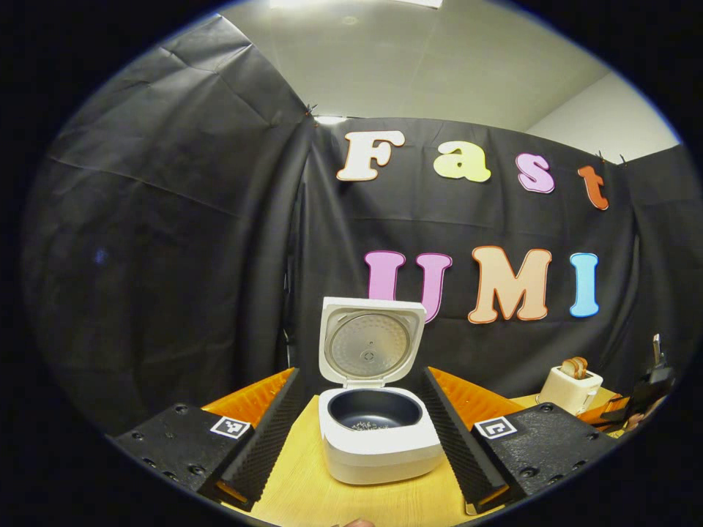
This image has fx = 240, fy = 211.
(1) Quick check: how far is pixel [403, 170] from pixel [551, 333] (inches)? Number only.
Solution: 38.8
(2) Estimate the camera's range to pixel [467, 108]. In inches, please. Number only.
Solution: 43.9
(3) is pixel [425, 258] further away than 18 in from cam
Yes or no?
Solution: Yes
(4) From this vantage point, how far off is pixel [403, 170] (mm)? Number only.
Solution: 904
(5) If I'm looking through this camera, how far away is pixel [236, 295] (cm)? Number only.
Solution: 60.9
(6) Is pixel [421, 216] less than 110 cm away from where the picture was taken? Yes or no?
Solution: Yes
